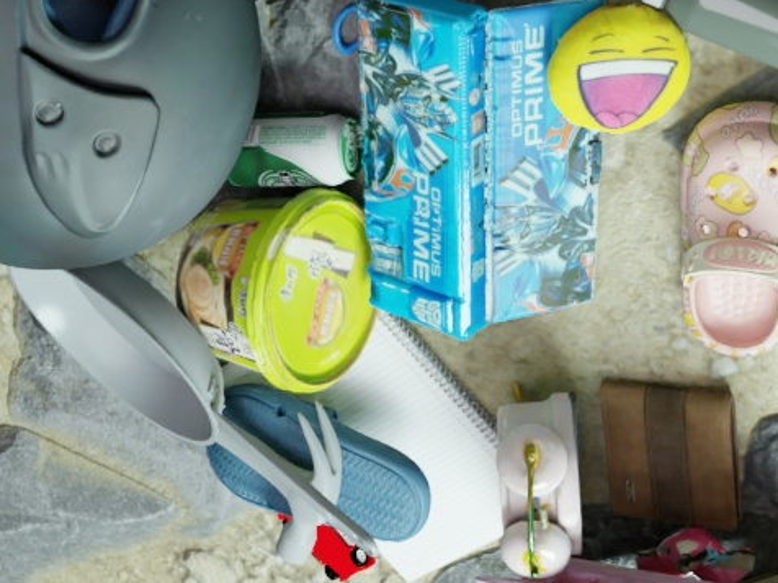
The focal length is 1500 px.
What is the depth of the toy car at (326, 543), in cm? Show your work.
Opposite edges: (278, 515), (360, 572)
Physical size ≈ 8.5 cm
Size in pixels = √((360 − 278)² + (572 − 515)²) = 100 px
Distance = focal length × physical size / size in pixels = 1500 × 8.5 / 100 = 127.5 cm
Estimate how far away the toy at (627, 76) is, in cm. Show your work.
Opposite edges: (547, 68), (690, 68)
Physical size ≈ 9.3 cm
Size in pixels = 690 − 547 = 143 px
Distance = focal length × physical size / size in pixels = 1500 × 9.3 / 143 = 97.6 cm
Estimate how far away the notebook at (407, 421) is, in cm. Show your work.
Opposite edges: (379, 313), (471, 555)
Physical size ≈ 20.8 cm
Size in pixels = √((471 − 379)² + (555 − 313)²) = 259 px
Distance = focal length × physical size / size in pixels = 1500 × 20.8 / 259 = 120.5 cm
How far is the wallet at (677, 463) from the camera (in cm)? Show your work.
Opposite edges: (668, 383), (668, 523)
Physical size ≈ 10.5 cm
Size in pixels = 523 − 383 = 140 px
Distance = focal length × physical size / size in pixels = 1500 × 10.5 / 140 = 112.5 cm
